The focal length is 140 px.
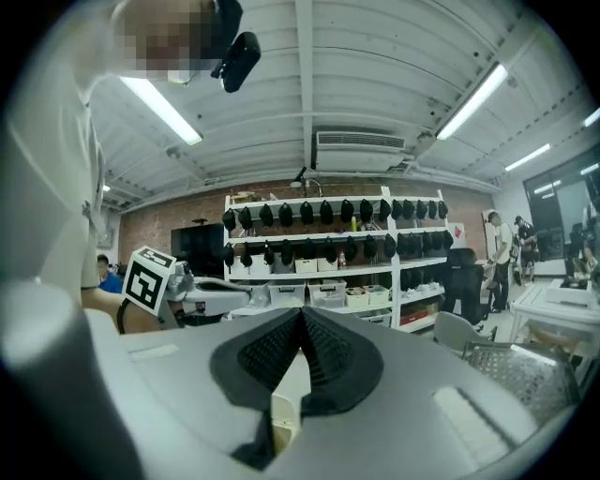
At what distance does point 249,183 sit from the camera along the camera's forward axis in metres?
2.428

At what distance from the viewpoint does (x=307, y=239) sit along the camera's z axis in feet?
4.973

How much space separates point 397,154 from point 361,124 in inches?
27.50

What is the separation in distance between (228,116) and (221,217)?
64.29 inches

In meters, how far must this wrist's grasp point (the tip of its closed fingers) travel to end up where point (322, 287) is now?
1.460

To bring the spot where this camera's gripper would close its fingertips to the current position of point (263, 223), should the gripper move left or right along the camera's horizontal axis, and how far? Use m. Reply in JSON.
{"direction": "left", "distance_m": 0.400}

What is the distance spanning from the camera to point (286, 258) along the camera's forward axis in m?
1.477

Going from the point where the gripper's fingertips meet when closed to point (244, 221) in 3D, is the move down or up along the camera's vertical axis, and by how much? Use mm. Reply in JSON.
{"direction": "up", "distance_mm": 278}

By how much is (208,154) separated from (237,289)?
2713mm

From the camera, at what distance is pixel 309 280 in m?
1.744

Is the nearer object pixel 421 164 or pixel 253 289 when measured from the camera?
pixel 253 289

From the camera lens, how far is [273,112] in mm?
1346

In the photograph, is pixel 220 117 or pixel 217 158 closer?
pixel 220 117

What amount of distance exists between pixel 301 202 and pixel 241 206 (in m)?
0.729

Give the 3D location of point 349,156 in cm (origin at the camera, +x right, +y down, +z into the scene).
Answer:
(70.2, -121.7, 179.1)

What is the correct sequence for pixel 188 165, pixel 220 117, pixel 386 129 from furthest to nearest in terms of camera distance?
pixel 188 165 → pixel 386 129 → pixel 220 117

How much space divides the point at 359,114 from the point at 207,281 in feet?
6.289

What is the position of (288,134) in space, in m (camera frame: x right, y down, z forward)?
(-0.166, -1.532, 1.754)

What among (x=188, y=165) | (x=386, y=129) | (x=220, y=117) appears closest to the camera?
(x=220, y=117)

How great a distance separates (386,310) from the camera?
1.454 metres

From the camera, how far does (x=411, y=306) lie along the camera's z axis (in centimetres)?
172.3

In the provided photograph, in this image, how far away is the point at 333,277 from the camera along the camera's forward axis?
1810 millimetres

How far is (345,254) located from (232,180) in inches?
88.84

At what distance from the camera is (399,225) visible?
6.574ft

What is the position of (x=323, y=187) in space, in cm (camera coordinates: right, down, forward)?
(40.7, -92.4, 230.9)

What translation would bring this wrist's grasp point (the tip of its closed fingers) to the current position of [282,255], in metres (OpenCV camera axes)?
(-0.176, 0.096, 1.383)
